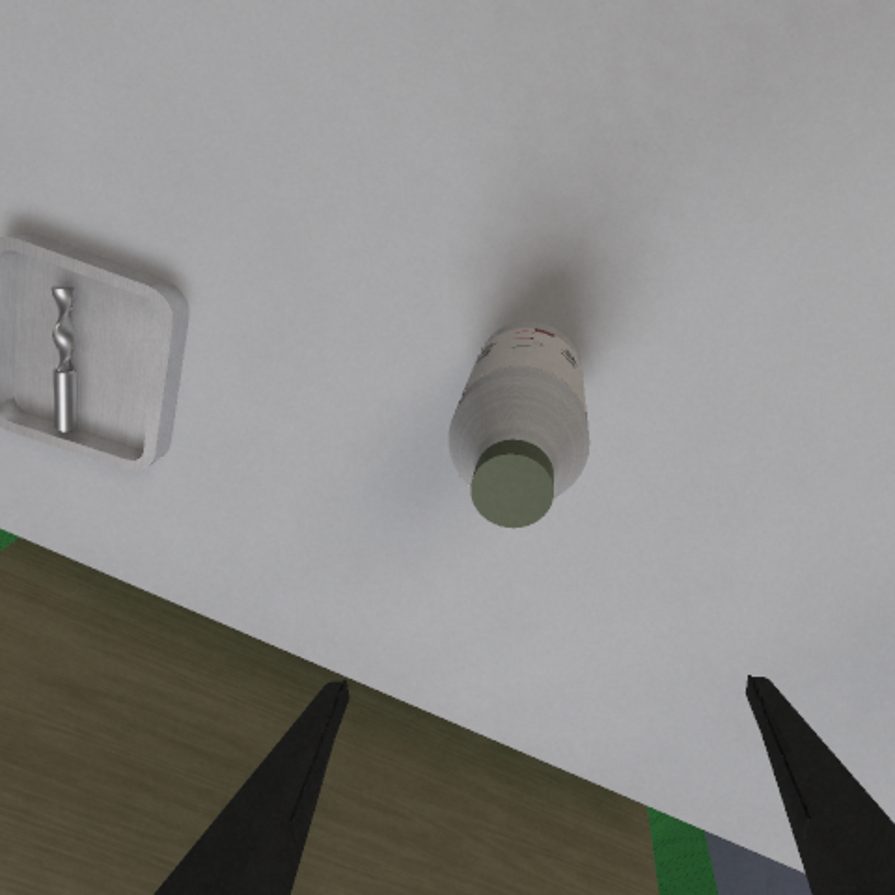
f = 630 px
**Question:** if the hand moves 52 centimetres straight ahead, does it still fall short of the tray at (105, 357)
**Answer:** no

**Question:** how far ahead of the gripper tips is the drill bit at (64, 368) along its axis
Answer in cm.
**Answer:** Estimated 23.6 centimetres.

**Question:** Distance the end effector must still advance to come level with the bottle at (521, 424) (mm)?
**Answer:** About 123 millimetres along the axis.

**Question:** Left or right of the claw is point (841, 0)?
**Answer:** Right, no doubt.

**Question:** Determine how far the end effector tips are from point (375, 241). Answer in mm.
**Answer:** Approximately 265 millimetres.

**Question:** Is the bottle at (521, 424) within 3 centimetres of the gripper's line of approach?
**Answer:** yes

